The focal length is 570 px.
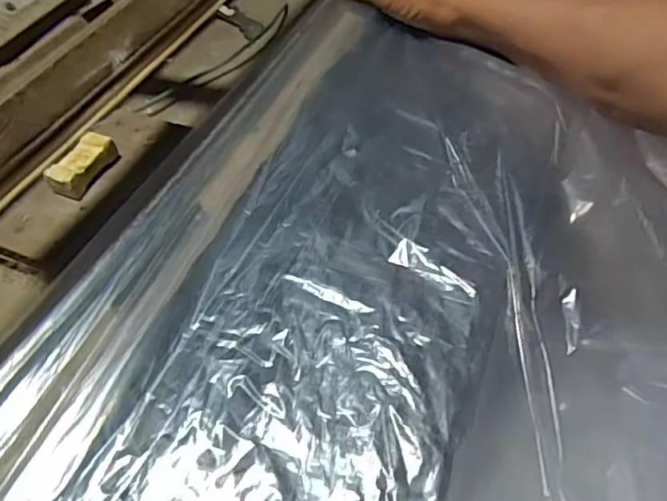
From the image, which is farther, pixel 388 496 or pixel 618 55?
pixel 618 55

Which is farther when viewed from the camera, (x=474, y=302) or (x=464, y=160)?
(x=464, y=160)

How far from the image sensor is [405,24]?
20.33 inches

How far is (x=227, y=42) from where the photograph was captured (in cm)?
54.2

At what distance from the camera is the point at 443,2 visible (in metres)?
0.477

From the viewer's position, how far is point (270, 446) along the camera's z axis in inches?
11.37

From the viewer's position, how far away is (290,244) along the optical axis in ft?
1.218

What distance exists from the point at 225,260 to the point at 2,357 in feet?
0.439

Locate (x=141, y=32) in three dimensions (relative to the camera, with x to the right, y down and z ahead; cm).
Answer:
(-11.5, -13.0, 34.4)

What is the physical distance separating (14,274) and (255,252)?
0.522ft

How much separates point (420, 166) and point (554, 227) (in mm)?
114

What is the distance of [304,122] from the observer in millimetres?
447

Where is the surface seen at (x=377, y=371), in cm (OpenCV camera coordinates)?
(2.3, 6.5, 30.9)

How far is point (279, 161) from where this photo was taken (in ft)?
1.383

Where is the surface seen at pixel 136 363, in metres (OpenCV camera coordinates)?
(-0.110, 0.063, 0.322)

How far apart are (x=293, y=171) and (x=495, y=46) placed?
20.8 centimetres

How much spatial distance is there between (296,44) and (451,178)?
19.7 cm

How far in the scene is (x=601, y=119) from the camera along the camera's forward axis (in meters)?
0.417

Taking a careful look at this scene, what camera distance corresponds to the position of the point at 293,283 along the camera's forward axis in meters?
0.349

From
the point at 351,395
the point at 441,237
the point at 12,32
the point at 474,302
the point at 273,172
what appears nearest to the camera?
the point at 351,395

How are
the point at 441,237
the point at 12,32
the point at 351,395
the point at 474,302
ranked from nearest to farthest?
the point at 351,395
the point at 474,302
the point at 441,237
the point at 12,32

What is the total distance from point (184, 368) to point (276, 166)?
0.164 meters

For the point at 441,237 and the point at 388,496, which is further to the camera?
the point at 441,237
